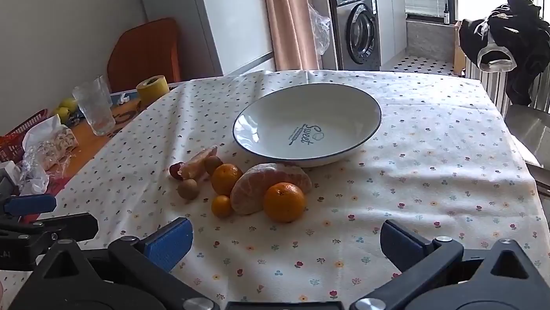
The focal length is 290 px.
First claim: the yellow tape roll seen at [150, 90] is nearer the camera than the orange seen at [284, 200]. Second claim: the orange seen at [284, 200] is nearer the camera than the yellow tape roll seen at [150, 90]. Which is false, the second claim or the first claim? The first claim.
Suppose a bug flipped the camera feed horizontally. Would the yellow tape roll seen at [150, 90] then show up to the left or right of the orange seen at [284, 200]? Right.
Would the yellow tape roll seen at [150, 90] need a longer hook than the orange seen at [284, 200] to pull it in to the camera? Yes.
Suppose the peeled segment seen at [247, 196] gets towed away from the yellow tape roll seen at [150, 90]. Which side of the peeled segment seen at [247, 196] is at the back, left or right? Left.
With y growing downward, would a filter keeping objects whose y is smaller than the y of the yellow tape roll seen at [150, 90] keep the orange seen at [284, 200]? No.
